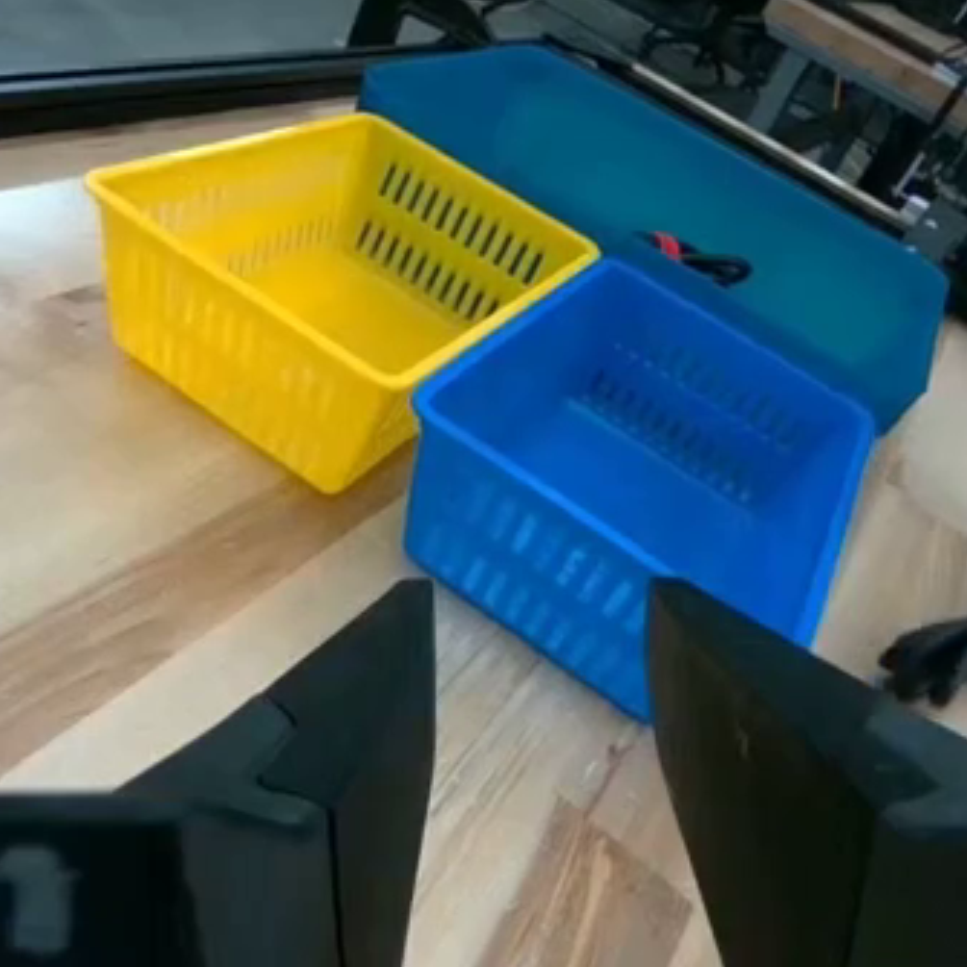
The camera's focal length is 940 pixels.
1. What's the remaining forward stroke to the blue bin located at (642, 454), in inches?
Around 9.4 inches forward.
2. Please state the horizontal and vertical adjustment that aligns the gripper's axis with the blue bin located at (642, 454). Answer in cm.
Move 5.6 centimeters to the right and 6.4 centimeters down.
